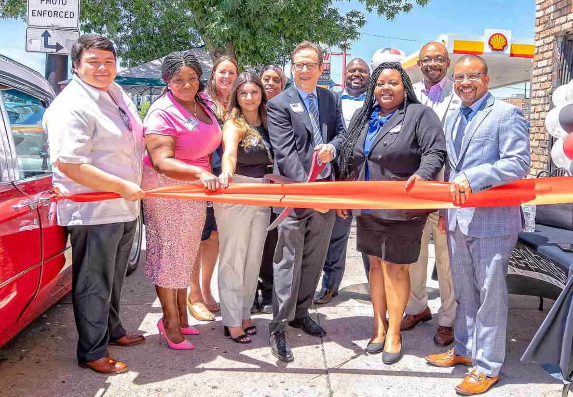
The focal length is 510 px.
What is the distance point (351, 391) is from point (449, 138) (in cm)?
169

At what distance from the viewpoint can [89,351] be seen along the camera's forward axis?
326cm

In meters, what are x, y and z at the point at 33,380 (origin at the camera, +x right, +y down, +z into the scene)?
(-1.56, 1.12, 3.15)

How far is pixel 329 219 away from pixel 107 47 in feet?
6.17

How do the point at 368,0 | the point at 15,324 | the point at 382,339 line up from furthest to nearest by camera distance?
1. the point at 368,0
2. the point at 382,339
3. the point at 15,324

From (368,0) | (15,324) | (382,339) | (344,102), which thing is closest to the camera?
(15,324)

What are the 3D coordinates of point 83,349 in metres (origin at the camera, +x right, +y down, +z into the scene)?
(-1.30, 0.97, 3.27)

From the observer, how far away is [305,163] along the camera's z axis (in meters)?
3.58

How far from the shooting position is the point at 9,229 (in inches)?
108

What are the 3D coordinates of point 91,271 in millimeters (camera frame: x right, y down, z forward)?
(-1207, 455, 3166)

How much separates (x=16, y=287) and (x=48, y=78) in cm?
387

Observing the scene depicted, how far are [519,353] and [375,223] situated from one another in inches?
56.3

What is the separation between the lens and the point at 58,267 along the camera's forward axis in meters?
3.38

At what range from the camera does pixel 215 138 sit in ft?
11.7

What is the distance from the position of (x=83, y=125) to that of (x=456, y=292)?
98.6 inches

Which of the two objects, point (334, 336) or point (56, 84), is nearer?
point (334, 336)

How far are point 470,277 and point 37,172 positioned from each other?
298cm

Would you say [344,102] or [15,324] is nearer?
[15,324]

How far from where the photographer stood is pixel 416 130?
129 inches

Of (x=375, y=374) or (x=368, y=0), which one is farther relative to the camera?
(x=368, y=0)

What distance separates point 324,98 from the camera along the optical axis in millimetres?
3748

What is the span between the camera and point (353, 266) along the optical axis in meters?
6.04

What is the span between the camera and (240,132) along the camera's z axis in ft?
12.0
